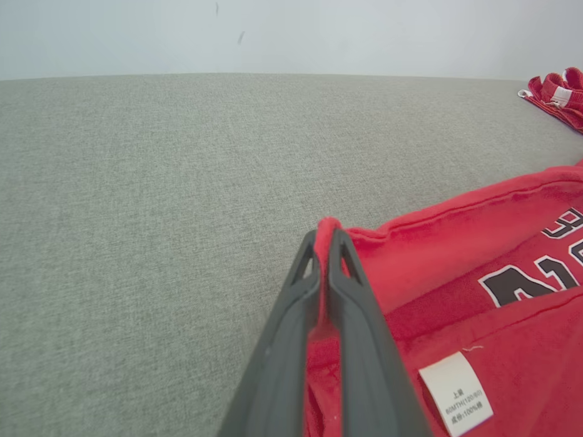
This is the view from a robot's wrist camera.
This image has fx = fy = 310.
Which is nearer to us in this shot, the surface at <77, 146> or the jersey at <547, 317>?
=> the jersey at <547, 317>
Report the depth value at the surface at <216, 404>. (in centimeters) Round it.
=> 14 centimeters
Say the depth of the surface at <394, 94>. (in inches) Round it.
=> 14 inches
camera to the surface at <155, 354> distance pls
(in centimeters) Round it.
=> 15 centimeters
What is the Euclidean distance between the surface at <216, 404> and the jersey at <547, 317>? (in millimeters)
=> 192 millimeters
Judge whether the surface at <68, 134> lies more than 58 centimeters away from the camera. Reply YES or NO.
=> NO
